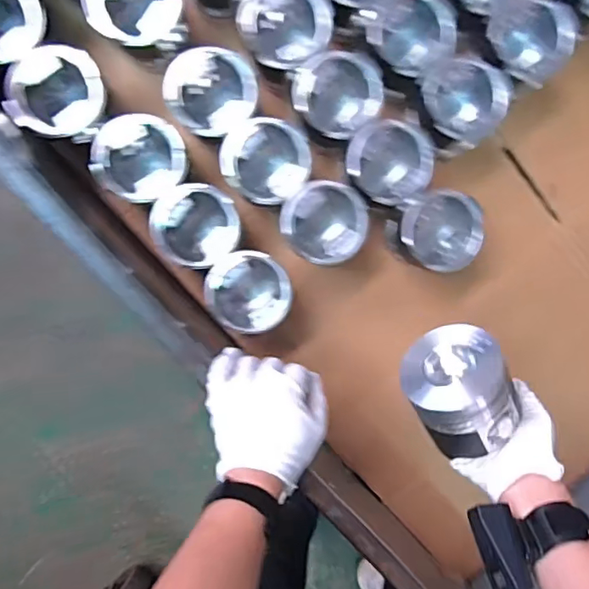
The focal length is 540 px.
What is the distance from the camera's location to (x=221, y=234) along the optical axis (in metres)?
0.66

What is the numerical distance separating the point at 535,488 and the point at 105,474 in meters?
0.99

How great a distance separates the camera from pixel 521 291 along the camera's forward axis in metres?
0.78

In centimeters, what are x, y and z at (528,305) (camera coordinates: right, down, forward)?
(34.5, 1.8, 78.2)

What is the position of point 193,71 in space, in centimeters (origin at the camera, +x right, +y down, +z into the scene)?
(-11.9, -26.5, 67.0)

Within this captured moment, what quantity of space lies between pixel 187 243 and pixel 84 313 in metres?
0.58

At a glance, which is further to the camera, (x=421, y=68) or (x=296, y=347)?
(x=296, y=347)

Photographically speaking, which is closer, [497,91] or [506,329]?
[497,91]

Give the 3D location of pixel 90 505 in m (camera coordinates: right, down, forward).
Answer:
(-0.440, 0.459, 1.178)

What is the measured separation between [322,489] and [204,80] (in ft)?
1.61

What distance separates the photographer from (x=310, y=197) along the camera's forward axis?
0.67 metres

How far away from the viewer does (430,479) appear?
77.3 centimetres

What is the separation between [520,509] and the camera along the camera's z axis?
1.517ft

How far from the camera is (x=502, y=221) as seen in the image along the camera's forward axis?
774 mm

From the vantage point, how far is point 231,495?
0.43 meters

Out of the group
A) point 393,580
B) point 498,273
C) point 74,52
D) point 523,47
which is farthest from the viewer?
point 498,273

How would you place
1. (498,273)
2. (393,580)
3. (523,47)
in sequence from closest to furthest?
(393,580) < (523,47) < (498,273)

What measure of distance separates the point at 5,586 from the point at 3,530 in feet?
0.47

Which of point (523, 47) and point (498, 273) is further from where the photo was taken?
point (498, 273)

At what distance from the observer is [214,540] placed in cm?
39.6

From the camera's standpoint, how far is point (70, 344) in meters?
1.16

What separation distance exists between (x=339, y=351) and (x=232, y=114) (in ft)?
1.15

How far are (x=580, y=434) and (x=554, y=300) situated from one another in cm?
19.7
